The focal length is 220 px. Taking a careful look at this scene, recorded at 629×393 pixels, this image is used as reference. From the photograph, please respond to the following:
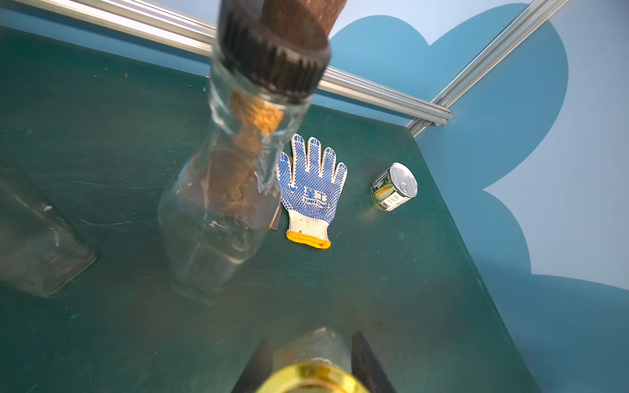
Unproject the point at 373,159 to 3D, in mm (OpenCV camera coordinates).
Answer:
(147, -119, 511)

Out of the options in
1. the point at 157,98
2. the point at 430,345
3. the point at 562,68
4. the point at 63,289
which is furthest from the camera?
the point at 562,68

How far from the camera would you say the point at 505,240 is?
0.519m

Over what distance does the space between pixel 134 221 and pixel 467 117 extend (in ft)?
2.391

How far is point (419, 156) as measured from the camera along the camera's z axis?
62.2 centimetres

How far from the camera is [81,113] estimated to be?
0.266 metres

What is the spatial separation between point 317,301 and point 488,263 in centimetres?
49.2

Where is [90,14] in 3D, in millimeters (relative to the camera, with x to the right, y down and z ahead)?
(-251, -215, 254)

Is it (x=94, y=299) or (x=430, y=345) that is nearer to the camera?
(x=94, y=299)

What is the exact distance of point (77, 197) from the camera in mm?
234

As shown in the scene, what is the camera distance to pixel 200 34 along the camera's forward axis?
1.012 feet

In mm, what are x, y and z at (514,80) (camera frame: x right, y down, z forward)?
(456, -280, 492)

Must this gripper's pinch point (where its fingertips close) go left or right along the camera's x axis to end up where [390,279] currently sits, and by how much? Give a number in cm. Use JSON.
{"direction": "right", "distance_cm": 14.5}

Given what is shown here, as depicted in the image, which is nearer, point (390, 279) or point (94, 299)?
point (94, 299)

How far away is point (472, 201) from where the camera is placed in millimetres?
570

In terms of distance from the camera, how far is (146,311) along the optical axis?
0.225 meters

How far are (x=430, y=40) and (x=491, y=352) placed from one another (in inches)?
24.04

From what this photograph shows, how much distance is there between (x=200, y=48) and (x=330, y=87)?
0.750 ft

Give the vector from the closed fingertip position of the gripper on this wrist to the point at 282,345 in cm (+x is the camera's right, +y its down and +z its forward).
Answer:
(-3.4, 10.1, 17.6)

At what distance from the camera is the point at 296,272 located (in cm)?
31.6

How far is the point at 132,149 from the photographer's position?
27.7 centimetres

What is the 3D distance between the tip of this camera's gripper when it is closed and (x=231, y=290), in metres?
0.201

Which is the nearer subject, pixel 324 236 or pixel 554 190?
pixel 324 236

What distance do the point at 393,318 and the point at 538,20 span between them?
0.617 meters

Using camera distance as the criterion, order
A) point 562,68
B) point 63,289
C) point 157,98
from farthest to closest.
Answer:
point 562,68 > point 157,98 > point 63,289

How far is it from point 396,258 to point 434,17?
0.431m

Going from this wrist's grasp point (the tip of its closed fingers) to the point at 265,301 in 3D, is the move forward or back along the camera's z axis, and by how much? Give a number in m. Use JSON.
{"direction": "forward", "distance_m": 0.186}
